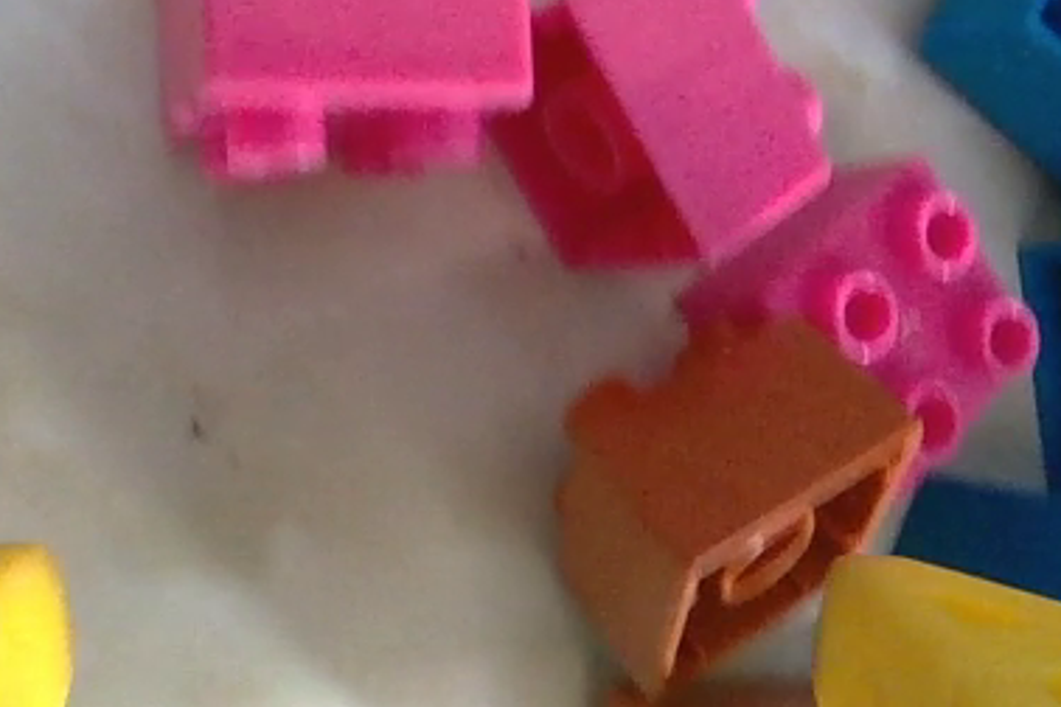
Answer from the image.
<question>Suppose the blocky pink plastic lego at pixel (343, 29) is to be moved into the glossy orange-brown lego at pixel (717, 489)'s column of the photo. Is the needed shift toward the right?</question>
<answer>Yes</answer>
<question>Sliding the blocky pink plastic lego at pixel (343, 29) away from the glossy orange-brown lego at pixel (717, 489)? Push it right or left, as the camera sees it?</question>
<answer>Left</answer>
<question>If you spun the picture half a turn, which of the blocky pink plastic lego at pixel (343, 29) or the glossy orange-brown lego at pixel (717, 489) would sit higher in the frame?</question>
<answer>The glossy orange-brown lego</answer>
